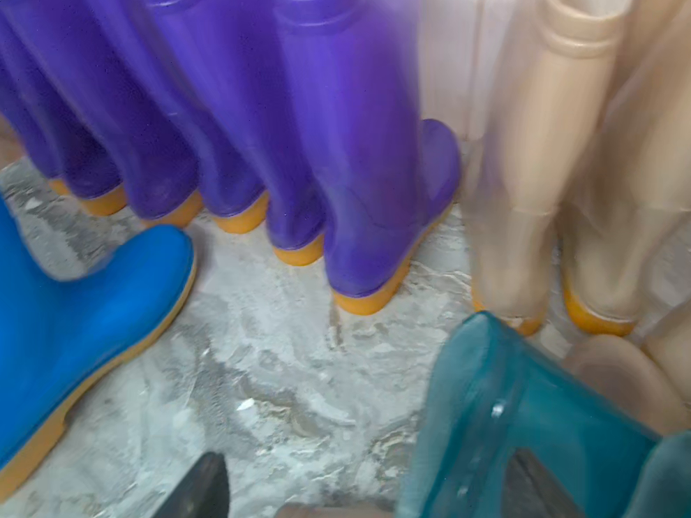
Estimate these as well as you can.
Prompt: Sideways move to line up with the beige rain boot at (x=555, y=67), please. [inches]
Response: 3 inches right

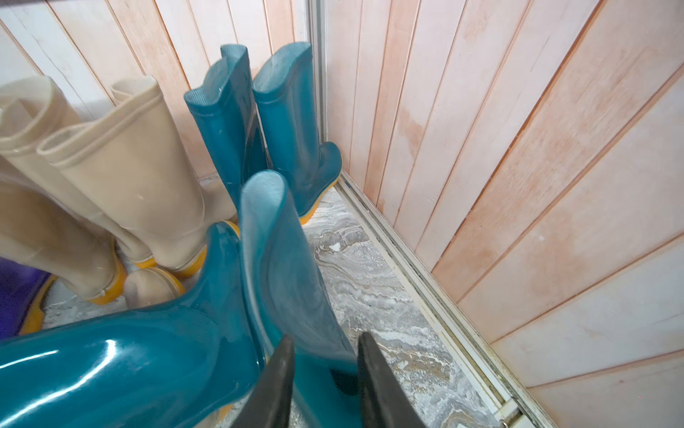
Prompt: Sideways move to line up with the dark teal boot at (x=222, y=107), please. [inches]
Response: 5 inches left

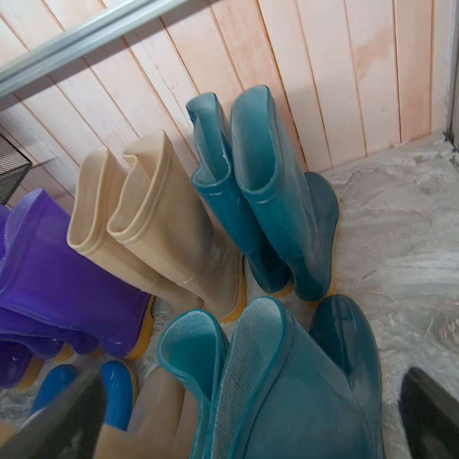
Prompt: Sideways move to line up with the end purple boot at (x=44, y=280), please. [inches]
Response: 10 inches left

